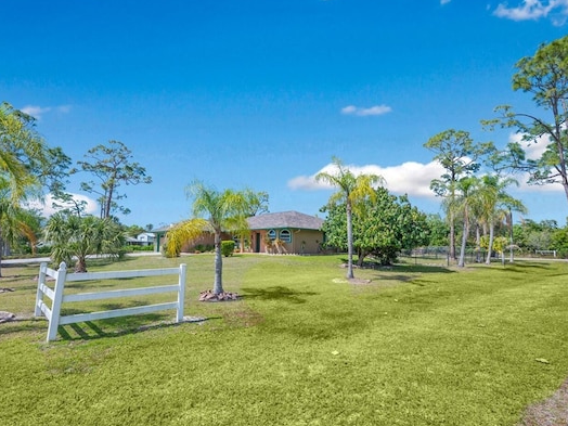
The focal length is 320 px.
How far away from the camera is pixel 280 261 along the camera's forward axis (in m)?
23.3

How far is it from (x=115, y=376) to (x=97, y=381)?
0.21 metres

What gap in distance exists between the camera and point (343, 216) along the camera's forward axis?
20.9m

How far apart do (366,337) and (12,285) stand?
14610 mm

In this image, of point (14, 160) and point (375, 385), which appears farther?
point (14, 160)

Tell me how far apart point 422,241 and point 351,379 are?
1828 centimetres

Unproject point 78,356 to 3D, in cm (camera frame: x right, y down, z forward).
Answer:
(-311, 217, 478)

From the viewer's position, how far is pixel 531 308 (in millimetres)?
8489

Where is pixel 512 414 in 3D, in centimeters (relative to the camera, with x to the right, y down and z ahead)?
(233, 206, 322)

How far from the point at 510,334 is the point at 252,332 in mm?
4944

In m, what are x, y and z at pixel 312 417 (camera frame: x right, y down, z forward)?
(0.29, 2.07, 3.18)

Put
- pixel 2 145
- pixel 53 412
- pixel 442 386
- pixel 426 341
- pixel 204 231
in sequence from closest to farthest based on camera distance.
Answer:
1. pixel 53 412
2. pixel 442 386
3. pixel 426 341
4. pixel 2 145
5. pixel 204 231

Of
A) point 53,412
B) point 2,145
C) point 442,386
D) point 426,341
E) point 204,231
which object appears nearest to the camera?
point 53,412

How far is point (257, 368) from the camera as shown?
174 inches

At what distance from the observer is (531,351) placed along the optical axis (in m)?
5.08

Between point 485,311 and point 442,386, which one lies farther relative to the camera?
point 485,311

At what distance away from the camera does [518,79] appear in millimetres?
19115

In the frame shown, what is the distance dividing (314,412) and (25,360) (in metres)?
4.30

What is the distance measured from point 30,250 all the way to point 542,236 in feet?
213

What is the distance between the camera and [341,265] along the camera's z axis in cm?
2264

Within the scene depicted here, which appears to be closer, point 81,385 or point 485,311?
point 81,385

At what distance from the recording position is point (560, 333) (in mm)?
6125

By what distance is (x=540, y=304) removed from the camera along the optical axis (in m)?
9.10
